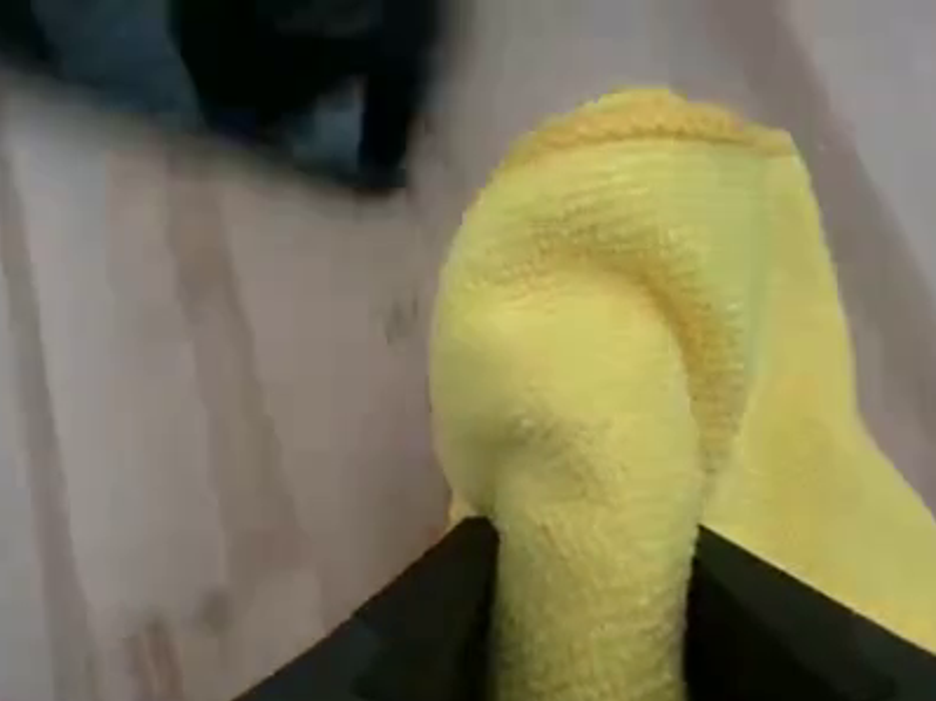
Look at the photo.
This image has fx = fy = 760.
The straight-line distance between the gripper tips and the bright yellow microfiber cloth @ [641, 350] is 1.2 inches.
